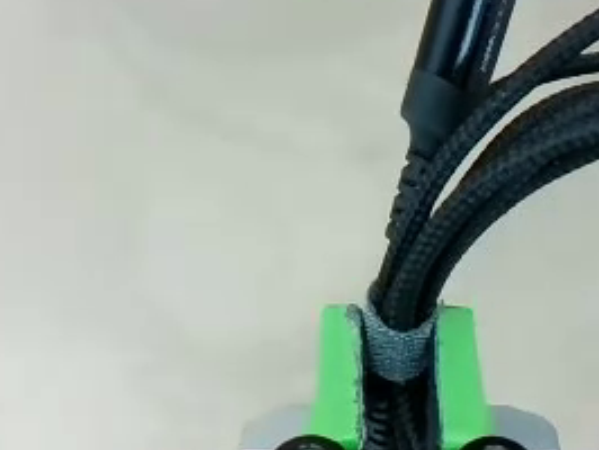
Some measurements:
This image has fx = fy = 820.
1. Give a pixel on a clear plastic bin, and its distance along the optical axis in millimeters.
I can't see the clear plastic bin here.
2. Depth estimate for the point at (181, 19), please. A rough figure will do.
About 255 millimeters.
3. Tell me how far into the scene the black plug sits, measured from the camera. A rough figure will do.
About 119 millimeters.
